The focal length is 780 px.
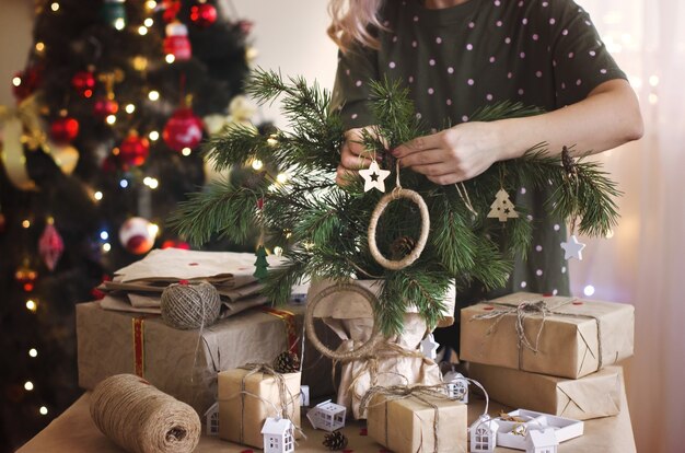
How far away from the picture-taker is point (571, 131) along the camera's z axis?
3.09 ft

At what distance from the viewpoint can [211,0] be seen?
2.57 metres

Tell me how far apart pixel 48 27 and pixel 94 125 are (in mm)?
341

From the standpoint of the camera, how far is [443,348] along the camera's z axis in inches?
45.4

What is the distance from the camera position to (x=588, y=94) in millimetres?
1063

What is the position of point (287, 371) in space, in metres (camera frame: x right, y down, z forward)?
(-0.06, 0.16, 0.86)

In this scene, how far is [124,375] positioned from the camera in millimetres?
897

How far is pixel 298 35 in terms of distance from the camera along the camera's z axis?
8.95 feet

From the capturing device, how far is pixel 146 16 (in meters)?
2.50

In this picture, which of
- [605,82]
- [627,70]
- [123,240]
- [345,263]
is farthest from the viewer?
[123,240]

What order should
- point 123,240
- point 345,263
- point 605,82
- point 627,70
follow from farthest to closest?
point 123,240 > point 627,70 > point 605,82 > point 345,263

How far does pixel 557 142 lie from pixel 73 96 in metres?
1.95

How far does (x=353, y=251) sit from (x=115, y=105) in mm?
1793

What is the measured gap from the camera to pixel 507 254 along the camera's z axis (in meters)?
0.97

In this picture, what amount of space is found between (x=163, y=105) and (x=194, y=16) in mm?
300

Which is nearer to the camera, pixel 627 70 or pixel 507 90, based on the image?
pixel 507 90

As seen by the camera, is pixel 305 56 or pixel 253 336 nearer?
pixel 253 336

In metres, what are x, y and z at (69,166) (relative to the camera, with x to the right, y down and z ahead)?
(-0.87, -0.19, 2.48)

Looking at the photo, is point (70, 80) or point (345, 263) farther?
point (70, 80)

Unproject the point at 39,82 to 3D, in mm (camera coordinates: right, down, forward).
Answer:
(-968, -460, 2500)

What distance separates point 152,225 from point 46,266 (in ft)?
1.24

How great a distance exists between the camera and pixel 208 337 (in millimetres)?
949

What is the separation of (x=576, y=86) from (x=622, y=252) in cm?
102
